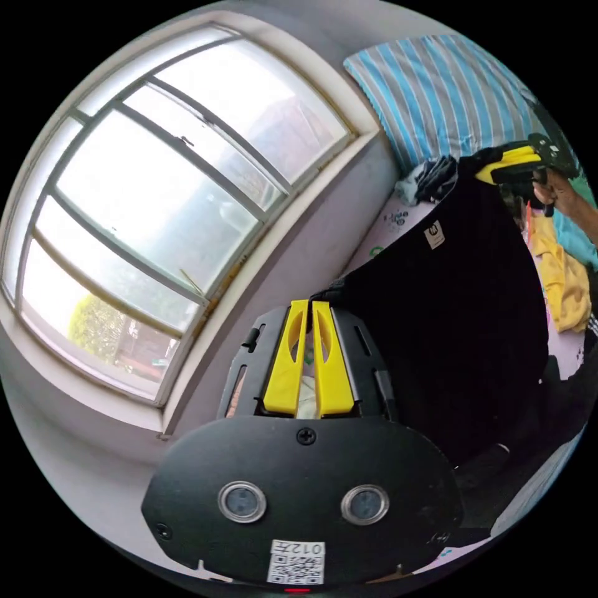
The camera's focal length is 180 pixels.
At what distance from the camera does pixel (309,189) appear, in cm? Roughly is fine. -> Estimated at 86 cm.
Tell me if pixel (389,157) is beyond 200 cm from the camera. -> no
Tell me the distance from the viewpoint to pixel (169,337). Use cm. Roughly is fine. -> That's 78 cm.
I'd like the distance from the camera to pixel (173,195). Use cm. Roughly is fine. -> That's 57 cm.
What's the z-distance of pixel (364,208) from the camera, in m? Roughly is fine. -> That's 0.99 m.
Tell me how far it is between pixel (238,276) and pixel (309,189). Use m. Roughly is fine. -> Just about 0.62 m.
